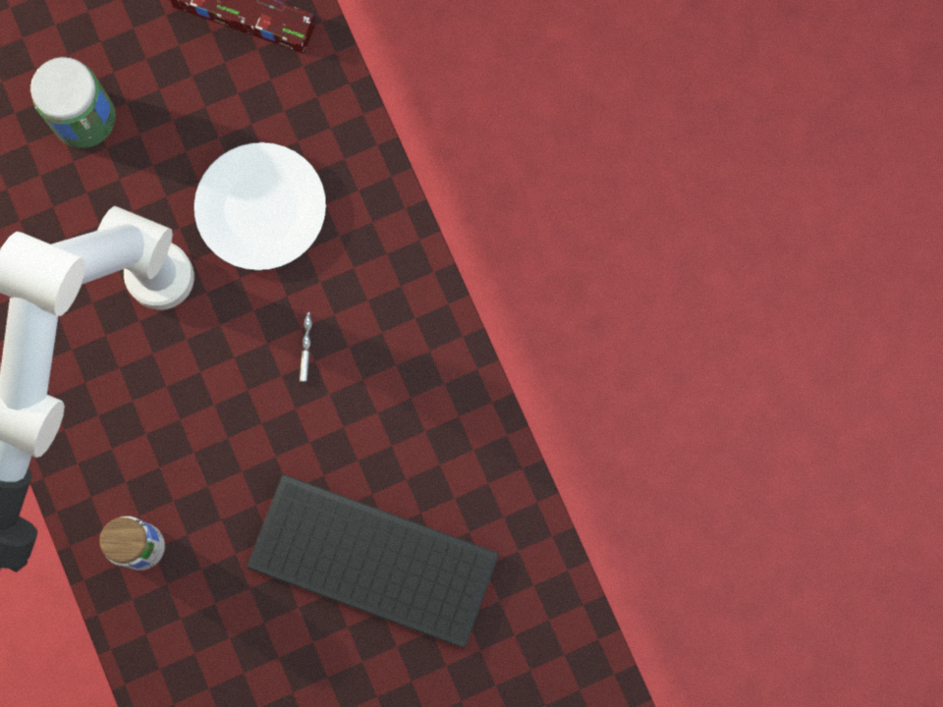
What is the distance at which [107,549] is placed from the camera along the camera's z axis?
6.690 feet

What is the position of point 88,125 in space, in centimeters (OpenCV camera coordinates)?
(-50.2, -30.0, 218.5)

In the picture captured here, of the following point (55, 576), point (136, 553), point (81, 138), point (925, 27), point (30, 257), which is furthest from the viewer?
point (925, 27)

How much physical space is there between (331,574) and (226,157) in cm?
57.8

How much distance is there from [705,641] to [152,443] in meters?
1.14

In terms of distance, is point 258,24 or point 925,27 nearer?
point 258,24

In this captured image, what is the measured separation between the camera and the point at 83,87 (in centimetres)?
214.2

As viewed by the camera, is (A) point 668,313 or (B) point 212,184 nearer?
(B) point 212,184

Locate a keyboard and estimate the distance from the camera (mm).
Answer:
[373, 561], 2147 mm

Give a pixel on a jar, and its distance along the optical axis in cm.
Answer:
[132,543], 204.0 cm

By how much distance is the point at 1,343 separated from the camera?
2212 millimetres

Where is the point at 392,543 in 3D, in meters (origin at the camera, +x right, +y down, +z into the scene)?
(-0.102, 0.245, 2.148)

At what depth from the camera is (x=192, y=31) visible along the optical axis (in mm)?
2292

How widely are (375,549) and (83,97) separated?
69.2 cm

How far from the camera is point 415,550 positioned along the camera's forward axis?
2.15 meters

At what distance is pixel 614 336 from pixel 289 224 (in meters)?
0.90

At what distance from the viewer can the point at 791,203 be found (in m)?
3.02

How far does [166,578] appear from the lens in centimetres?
215.6

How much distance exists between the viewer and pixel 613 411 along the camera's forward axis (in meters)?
2.95
